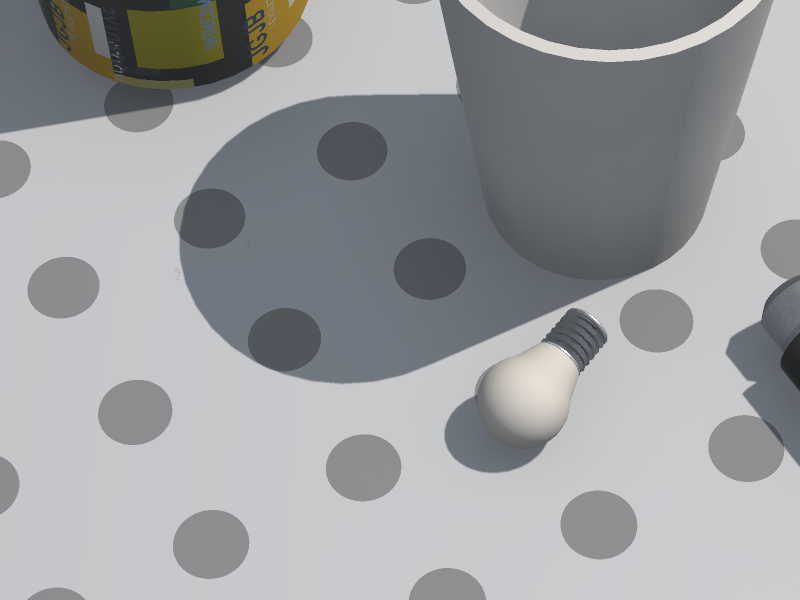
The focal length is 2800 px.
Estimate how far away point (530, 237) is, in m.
0.657
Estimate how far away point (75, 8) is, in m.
0.675
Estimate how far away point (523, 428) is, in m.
0.629
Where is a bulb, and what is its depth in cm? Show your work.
Location: (539, 383)
Edges: (506, 358), (572, 392)
Size in pixels = sqrt((572 - 506)^2 + (392 - 358)^2) = 74 px
Real size ≈ 1.7 cm
Distance = focal length * real size / size in pixels = 2800 * 1.7 / 74 = 64.3 cm
